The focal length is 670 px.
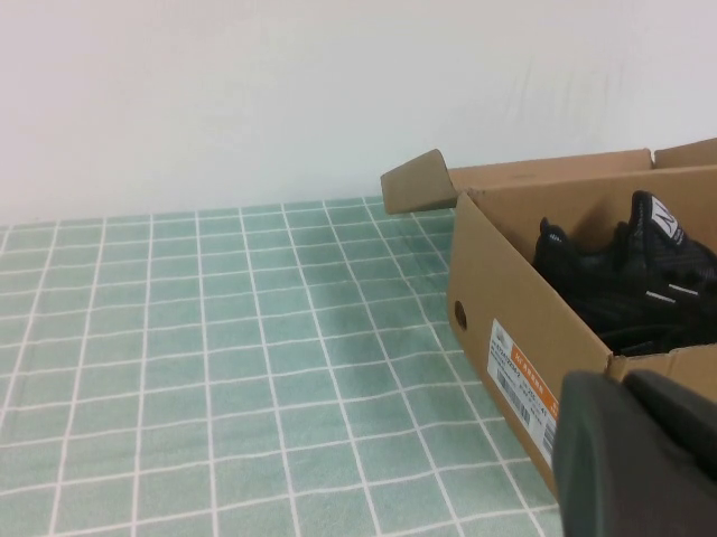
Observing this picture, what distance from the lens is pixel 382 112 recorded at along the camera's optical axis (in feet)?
2.348

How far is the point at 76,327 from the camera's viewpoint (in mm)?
563

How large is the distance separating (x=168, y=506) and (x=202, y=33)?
43.4cm

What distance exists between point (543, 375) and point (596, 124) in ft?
1.505

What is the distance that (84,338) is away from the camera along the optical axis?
0.550 m

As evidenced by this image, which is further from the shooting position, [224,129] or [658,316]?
[224,129]

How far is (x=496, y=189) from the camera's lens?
514 millimetres

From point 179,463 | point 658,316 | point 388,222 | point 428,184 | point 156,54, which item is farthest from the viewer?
point 388,222

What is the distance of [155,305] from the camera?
1.935ft

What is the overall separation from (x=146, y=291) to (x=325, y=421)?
0.232 meters

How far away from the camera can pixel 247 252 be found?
0.665m

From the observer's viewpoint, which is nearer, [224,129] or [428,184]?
[428,184]

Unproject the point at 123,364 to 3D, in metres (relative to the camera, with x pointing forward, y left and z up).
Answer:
(0.524, 0.177, -0.067)

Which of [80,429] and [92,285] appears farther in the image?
[92,285]

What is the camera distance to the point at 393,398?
19.37 inches

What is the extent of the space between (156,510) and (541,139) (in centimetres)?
57.2

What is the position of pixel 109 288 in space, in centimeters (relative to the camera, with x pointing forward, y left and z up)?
(61.1, 22.0, -0.9)

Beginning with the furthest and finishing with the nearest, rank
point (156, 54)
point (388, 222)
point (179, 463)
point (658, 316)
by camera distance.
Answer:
point (388, 222)
point (156, 54)
point (658, 316)
point (179, 463)

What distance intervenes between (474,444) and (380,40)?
41.4 cm

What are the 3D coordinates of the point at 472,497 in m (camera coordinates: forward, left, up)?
(0.419, -0.072, -0.136)

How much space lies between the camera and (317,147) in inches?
28.51

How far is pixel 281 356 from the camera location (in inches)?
20.96

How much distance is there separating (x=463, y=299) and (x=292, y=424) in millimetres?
161
